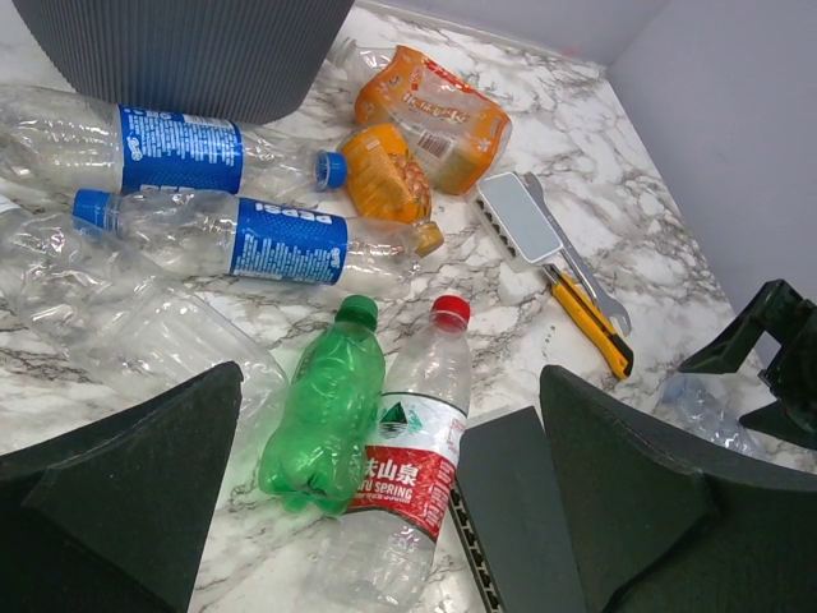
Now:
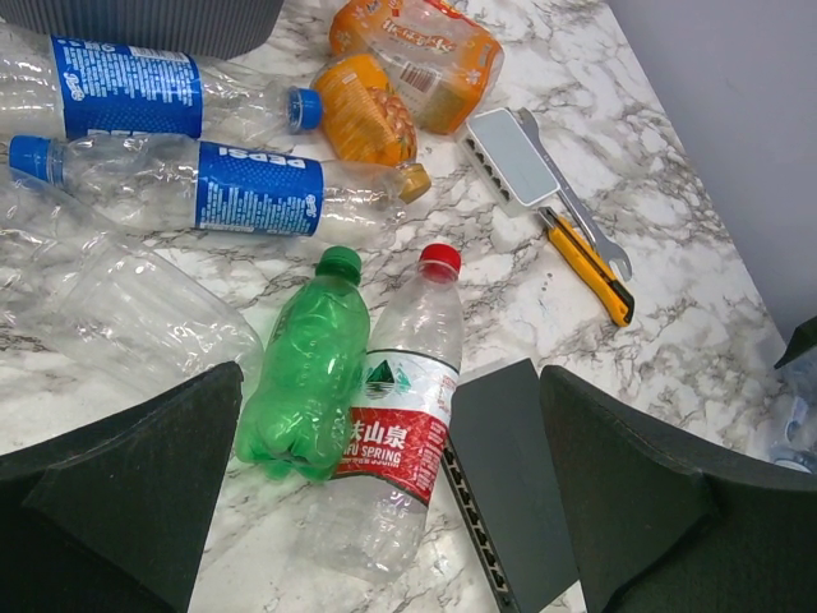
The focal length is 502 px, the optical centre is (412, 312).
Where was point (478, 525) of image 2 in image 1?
[482, 567]
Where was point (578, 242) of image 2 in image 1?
[580, 297]
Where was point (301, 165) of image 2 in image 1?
[328, 221]
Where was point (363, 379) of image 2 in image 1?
[377, 419]
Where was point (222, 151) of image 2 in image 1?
[258, 206]
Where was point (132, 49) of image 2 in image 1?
[185, 116]
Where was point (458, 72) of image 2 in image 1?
[471, 140]
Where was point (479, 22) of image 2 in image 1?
[489, 95]
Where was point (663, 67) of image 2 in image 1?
[659, 137]
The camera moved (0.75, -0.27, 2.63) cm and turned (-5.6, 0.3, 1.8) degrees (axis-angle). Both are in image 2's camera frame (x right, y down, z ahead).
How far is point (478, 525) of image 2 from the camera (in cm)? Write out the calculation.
Match in image 1: (482, 567)
Lens distortion: small
Without the rotation = (482, 567) rotated by (5.6, -0.3, -1.8) degrees = (483, 506)
Shift in y = 506 − 525 = -19 px
Pixels from centre = 506 − 312 = 194 px
Depth = (focal length × move down − pixels from centre × move ahead) ÷ shift = (502 × (-0.27) − 194 × 2.63) ÷ (-19) = (-135.54 − 510.22) ÷ (-19) = -645.76 ÷ (-19) = 34.0 cm
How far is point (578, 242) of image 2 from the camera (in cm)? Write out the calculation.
Match in image 1: (580, 297)
Lens distortion: small
Without the rotation = (580, 297) rotated by (5.6, -0.3, -1.8) degrees = (577, 242)
Shift in x = 577 − 578 = -1 px, too small to triangulate
Depth by eye ≈ 50.1 cm
